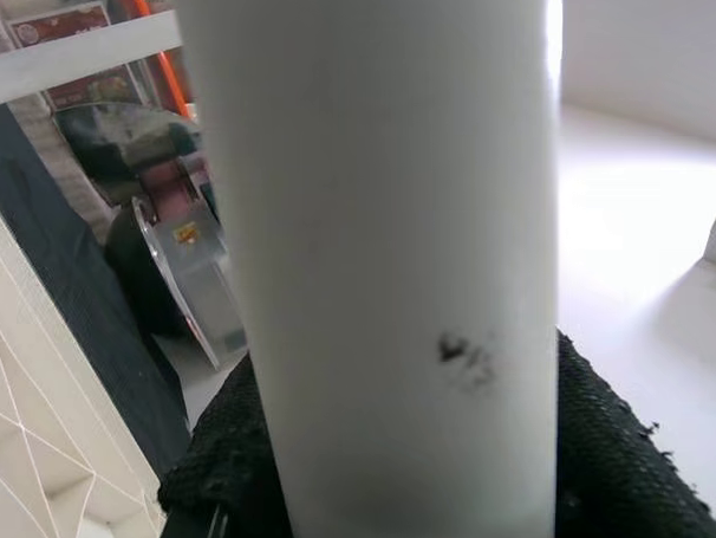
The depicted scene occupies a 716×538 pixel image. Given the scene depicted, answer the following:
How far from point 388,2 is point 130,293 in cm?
94.4

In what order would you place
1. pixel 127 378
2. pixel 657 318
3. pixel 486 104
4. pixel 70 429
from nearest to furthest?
pixel 486 104 < pixel 70 429 < pixel 127 378 < pixel 657 318

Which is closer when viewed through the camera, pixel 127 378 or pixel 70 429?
pixel 70 429

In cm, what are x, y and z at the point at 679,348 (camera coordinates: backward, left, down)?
(-85.3, -57.8, 14.3)

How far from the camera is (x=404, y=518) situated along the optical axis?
0.190 feet

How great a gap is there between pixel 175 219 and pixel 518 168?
1070 mm

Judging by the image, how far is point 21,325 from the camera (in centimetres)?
37.8

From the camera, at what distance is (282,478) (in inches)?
2.38

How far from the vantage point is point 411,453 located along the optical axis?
5.6 centimetres

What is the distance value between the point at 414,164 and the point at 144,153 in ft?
3.84

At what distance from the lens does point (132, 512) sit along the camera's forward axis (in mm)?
434

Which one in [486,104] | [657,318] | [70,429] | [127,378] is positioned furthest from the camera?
[657,318]

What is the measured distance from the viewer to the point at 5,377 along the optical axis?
0.33 meters

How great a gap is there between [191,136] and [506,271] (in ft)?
3.92

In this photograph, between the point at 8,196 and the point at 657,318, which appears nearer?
the point at 8,196

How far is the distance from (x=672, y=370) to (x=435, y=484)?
949mm

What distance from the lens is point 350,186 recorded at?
4.7 centimetres

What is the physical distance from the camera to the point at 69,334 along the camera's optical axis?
0.43 m

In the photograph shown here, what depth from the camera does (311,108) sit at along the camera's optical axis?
4.5 cm

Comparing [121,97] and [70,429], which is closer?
[70,429]

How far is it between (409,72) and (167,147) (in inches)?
46.65

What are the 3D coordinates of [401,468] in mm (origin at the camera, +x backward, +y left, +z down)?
(-56, -5, 24)

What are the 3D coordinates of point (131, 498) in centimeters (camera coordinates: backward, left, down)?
(-44.0, 20.9, 21.2)
